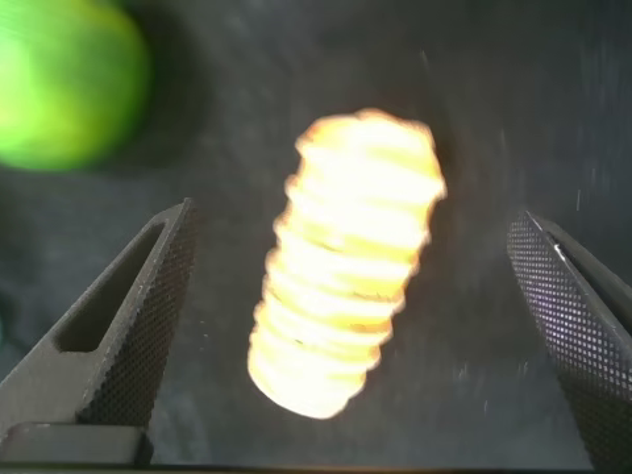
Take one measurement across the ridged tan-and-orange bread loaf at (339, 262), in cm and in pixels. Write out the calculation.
Real size ~ 5.8 cm
Edges: (278, 245), (407, 281)
Size in the image = sqrt((407 - 278)**2 + (281 - 245)**2) = 134 px
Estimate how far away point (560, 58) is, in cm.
16.5
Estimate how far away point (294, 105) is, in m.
0.19
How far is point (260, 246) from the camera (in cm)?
21.2
